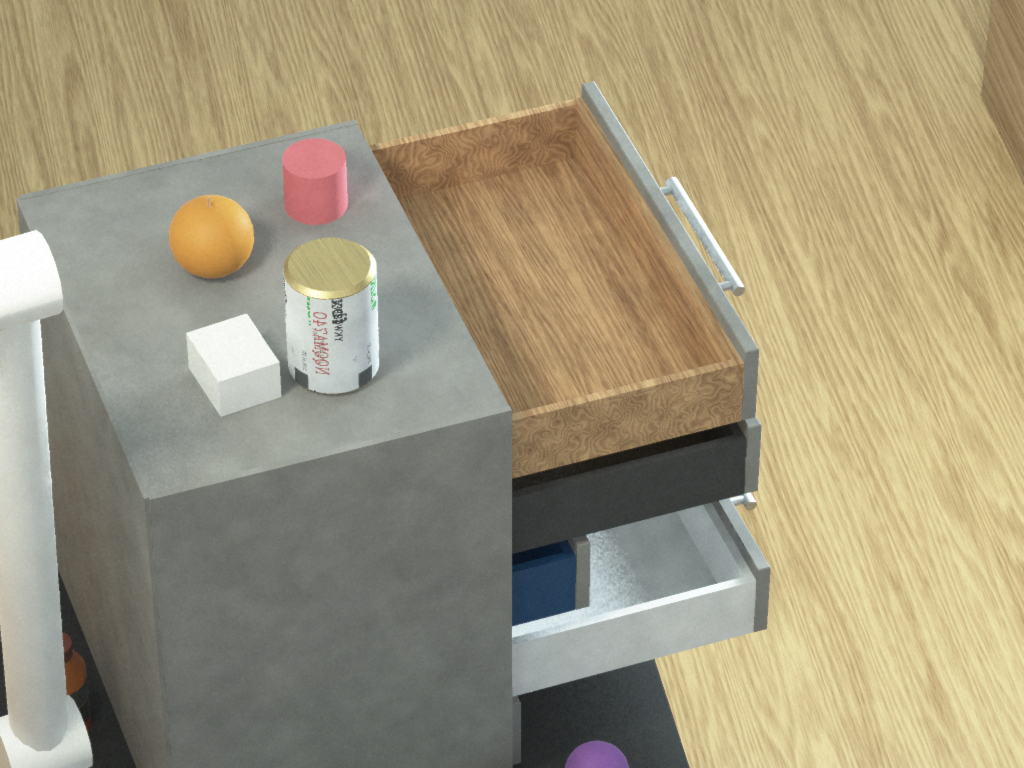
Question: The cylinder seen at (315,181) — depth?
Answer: I'd estimate 3.34 m.

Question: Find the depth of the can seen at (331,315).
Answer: Approximately 3.15 m.

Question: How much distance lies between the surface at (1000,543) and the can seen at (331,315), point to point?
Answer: About 1.69 m.

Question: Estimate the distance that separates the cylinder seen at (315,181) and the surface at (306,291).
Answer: Somewhere around 0.22 m.

